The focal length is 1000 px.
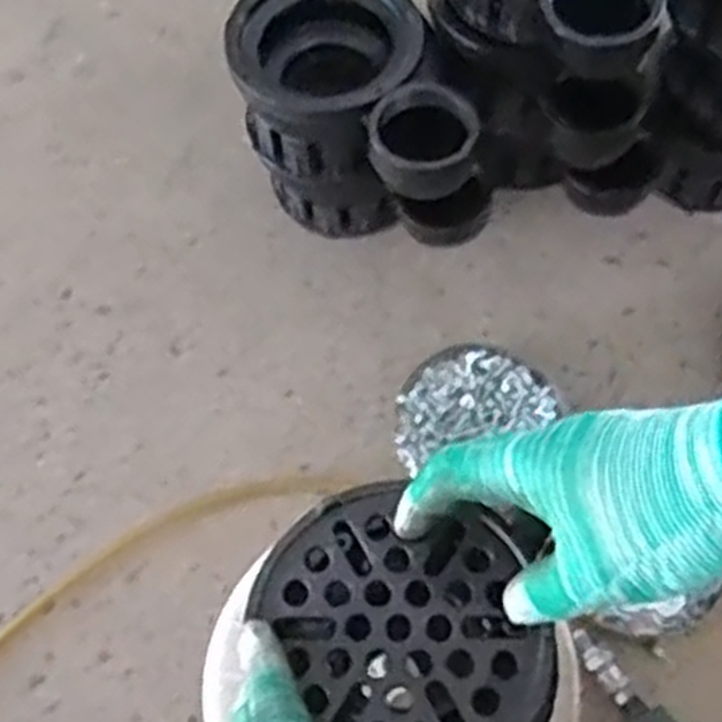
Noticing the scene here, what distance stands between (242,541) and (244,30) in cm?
38.8

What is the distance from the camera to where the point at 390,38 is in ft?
2.545

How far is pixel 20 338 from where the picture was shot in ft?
2.849

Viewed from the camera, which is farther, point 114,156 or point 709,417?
point 114,156

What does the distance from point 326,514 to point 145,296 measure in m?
0.464

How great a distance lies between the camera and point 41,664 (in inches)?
29.78

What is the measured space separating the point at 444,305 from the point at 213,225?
225 millimetres

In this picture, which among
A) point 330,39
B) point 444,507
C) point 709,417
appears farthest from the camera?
point 330,39

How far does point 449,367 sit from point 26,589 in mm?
372

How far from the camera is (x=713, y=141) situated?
820 millimetres

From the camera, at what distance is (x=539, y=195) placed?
2.875ft

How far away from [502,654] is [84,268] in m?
0.571

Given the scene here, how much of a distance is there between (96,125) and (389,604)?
653 mm

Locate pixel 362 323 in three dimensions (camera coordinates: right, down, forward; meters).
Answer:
(0.002, -0.032, 0.856)

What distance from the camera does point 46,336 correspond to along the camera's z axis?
86.5 cm

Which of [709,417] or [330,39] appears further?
[330,39]

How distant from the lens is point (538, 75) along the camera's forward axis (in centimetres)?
73.4

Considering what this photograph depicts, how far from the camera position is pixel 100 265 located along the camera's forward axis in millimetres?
877

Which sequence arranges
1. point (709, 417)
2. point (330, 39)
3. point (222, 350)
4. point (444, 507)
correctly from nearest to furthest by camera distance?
point (709, 417) < point (444, 507) < point (330, 39) < point (222, 350)

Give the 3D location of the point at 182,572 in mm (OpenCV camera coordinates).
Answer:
(-136, 162, 766)

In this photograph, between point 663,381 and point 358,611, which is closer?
point 358,611

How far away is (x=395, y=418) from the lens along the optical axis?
791 mm

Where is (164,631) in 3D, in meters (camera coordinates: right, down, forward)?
(-0.148, 0.204, 0.754)
